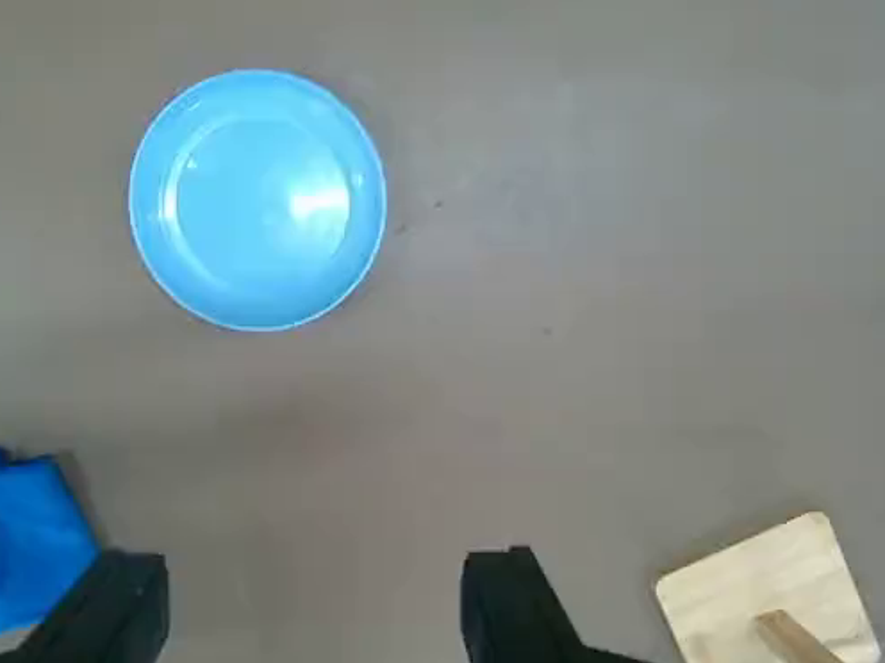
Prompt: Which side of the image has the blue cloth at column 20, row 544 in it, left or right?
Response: left

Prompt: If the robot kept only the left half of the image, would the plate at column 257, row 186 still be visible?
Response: yes

